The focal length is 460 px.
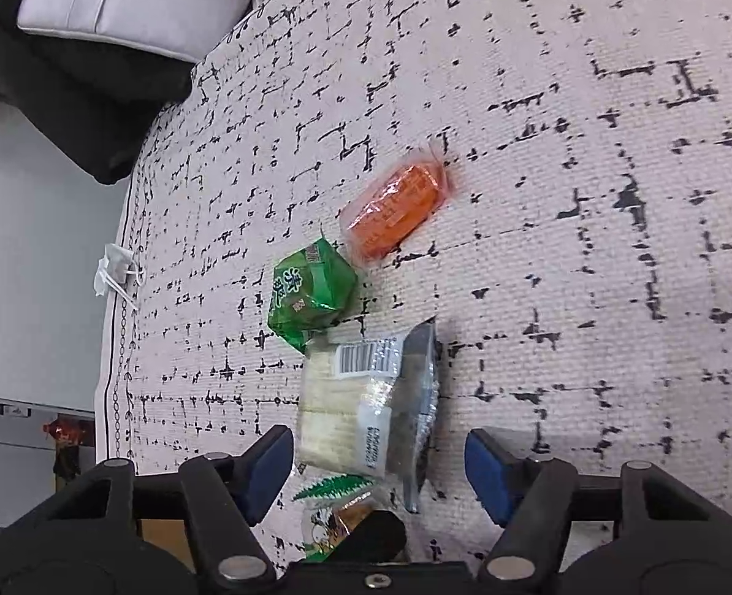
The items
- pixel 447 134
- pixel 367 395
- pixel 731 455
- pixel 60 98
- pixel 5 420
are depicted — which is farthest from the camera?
pixel 5 420

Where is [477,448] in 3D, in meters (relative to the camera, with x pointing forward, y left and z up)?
(0.118, -0.031, -0.041)

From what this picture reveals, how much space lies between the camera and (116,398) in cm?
44.0

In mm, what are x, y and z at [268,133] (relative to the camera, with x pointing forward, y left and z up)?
(311, 71, 119)

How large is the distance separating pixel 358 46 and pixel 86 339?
1.372 metres

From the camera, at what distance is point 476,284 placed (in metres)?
0.172

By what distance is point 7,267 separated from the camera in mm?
1080

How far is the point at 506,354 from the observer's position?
157mm

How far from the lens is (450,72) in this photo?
204 mm

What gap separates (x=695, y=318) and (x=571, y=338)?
1.73 inches

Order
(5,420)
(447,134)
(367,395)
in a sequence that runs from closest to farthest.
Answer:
(367,395) < (447,134) < (5,420)

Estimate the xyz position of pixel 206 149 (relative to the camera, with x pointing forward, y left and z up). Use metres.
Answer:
(0.377, 0.142, 0.133)

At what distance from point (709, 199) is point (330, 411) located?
16.3 centimetres

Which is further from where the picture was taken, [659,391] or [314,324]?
[314,324]

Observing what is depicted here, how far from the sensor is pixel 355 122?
250mm

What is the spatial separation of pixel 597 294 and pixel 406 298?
82 mm

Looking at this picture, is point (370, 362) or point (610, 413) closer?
point (610, 413)

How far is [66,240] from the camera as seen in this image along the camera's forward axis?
123.9 centimetres

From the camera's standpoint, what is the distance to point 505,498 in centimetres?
9.2

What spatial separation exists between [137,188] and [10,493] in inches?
94.03

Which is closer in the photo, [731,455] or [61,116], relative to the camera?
[731,455]

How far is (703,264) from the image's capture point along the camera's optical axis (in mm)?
117

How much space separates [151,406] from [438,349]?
0.302 m
